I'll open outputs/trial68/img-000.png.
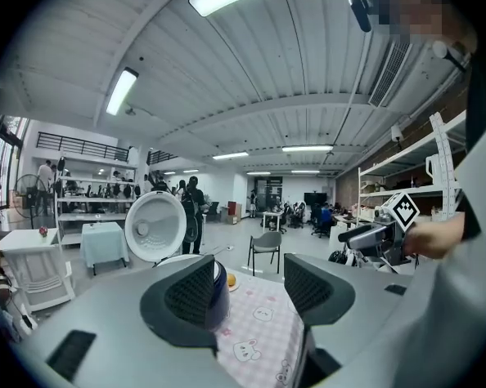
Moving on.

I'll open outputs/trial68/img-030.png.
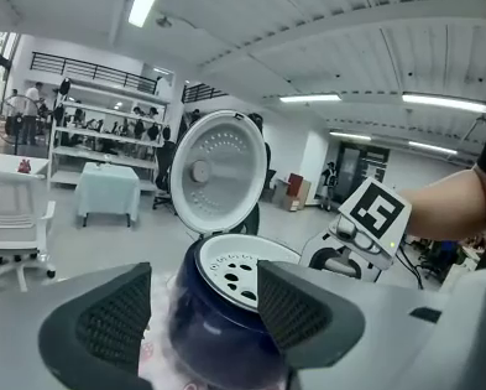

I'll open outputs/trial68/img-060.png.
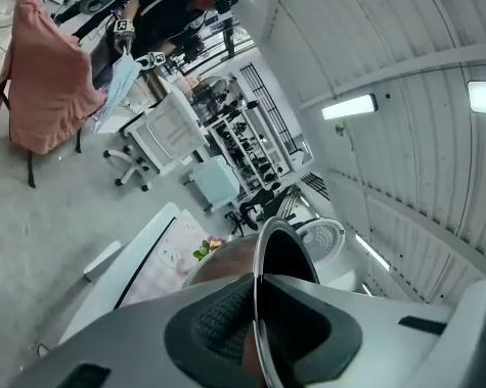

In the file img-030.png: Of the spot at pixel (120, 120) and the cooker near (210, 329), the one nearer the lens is the cooker near (210, 329).
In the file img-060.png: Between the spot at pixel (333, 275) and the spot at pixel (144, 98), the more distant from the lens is the spot at pixel (333, 275).
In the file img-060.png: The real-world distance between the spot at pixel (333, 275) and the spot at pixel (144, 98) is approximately 634 cm.
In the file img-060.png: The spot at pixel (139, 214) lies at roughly 124 cm from the camera.
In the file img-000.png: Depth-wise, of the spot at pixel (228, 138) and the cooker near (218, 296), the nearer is the cooker near (218, 296).
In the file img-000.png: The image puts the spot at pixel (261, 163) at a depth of 489 cm.
